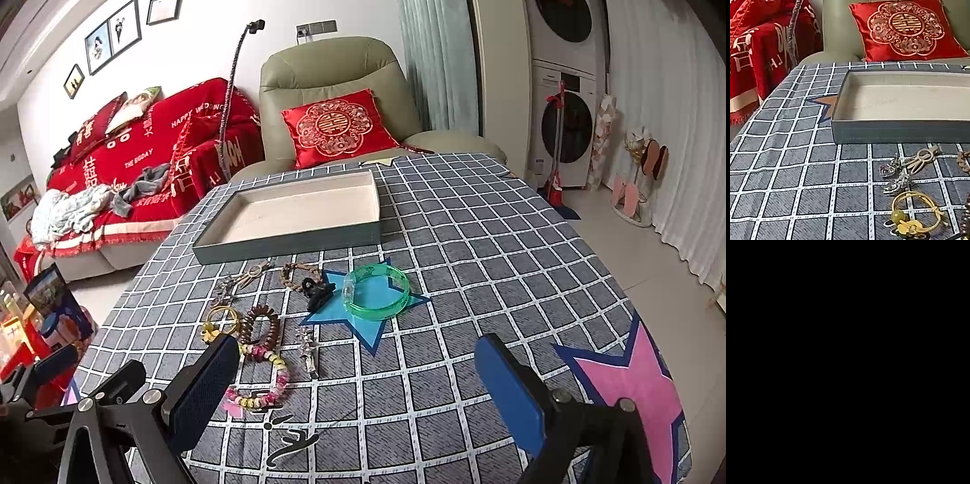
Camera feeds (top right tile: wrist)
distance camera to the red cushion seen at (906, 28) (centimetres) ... 107
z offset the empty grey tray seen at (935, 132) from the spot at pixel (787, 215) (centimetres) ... 8
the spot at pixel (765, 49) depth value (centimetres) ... 101
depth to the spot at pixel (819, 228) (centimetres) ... 25
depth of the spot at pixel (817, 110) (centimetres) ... 47
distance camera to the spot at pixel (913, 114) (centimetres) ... 42
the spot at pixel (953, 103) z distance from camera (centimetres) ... 45
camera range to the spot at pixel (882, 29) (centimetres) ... 108
